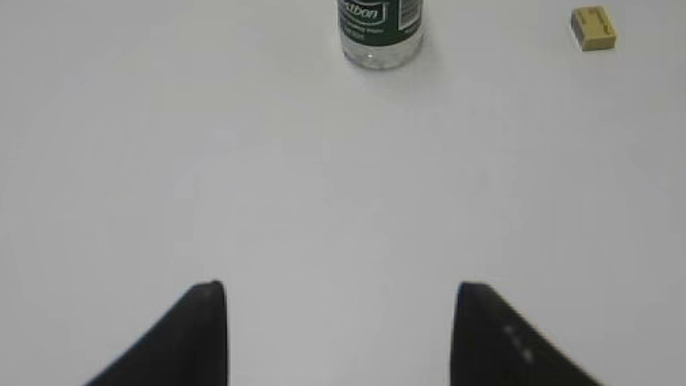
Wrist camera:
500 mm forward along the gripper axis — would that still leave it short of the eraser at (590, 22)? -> No
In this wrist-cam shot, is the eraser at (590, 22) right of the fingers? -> Yes
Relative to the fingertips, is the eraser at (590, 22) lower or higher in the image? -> Higher
